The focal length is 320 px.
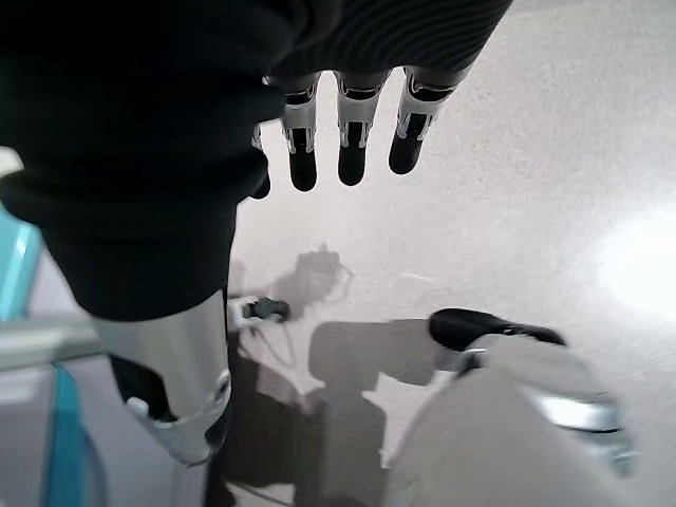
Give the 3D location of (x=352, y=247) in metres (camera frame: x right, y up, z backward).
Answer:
(0.038, 0.017, -0.649)

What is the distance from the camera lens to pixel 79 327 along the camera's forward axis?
39.2cm

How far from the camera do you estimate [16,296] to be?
0.36 meters

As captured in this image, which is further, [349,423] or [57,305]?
[349,423]

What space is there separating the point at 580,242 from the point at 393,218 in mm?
288

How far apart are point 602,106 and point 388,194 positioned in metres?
0.34

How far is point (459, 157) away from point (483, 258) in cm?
17.7

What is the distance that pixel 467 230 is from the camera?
21.62 inches

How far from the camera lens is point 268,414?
27.36 inches

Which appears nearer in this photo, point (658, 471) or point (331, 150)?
point (658, 471)

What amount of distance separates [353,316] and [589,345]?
371mm

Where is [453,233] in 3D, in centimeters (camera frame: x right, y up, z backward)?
(20.7, 3.8, -55.9)

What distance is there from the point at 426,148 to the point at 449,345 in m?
0.35

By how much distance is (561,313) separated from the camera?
48.3 centimetres

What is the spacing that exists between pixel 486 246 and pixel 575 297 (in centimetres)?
14.0

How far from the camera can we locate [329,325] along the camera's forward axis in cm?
66.1

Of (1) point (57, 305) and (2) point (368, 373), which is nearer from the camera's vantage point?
(1) point (57, 305)

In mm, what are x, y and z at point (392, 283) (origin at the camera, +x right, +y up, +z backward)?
(110, -51, -608)

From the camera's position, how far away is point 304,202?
708 mm

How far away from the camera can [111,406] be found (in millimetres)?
427

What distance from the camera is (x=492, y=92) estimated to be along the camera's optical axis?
0.54 m
